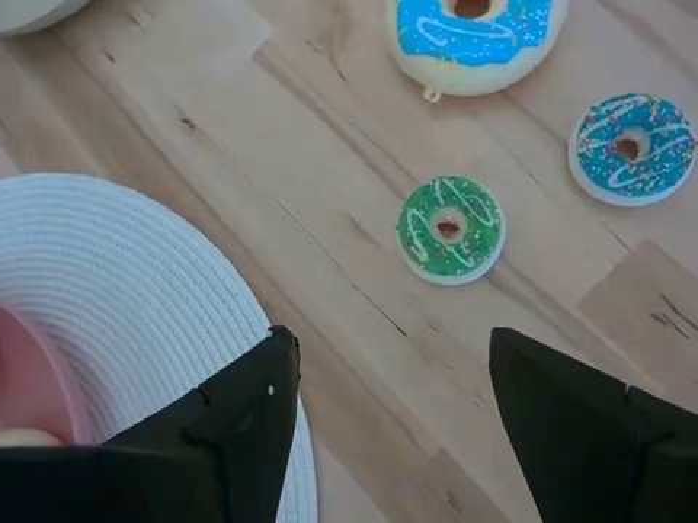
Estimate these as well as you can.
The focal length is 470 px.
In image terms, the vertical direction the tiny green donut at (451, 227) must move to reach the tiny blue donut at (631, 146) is up.
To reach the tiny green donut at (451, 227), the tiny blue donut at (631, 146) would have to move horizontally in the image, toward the left.
